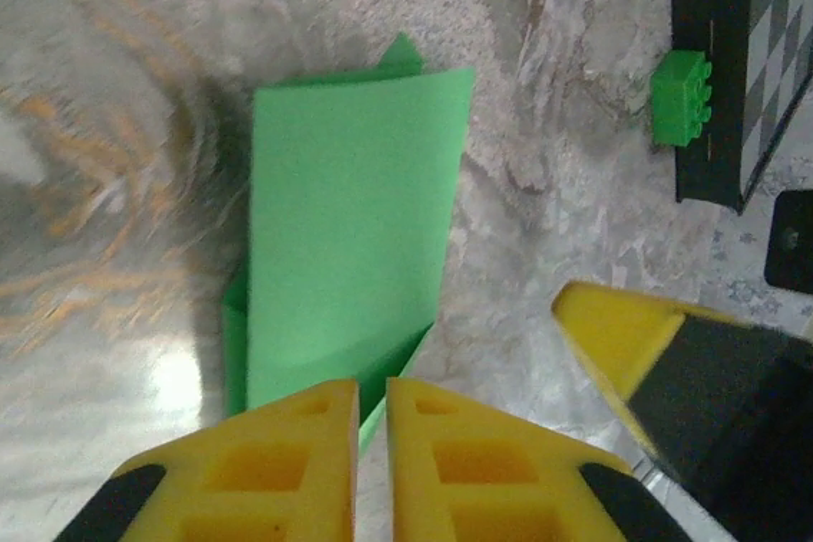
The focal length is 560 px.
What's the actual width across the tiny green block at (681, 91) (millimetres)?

34 millimetres

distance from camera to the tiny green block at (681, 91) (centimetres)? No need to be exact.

32 centimetres

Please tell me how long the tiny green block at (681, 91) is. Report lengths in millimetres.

57 millimetres

